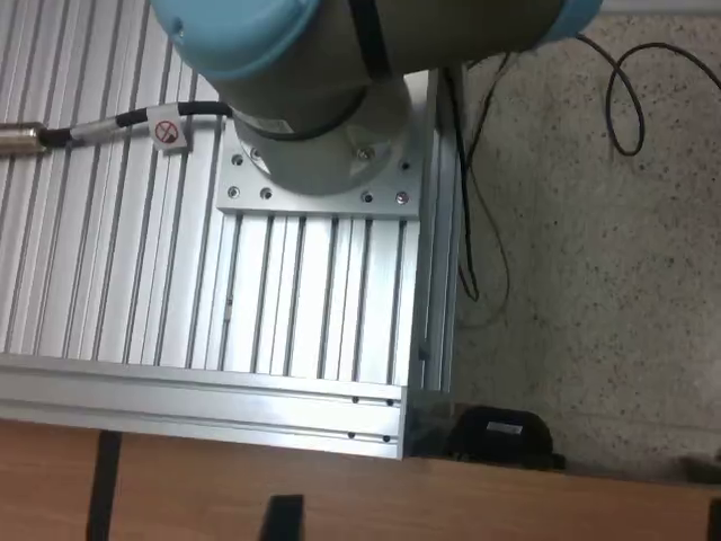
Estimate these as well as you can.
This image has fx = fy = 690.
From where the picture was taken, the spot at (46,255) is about 65 centimeters away.
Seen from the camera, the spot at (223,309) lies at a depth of 60 centimeters.
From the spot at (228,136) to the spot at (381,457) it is 31 centimeters.
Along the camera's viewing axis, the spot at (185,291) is 62 centimeters out.
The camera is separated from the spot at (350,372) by 58 centimeters.
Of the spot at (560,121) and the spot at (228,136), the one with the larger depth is the spot at (560,121).
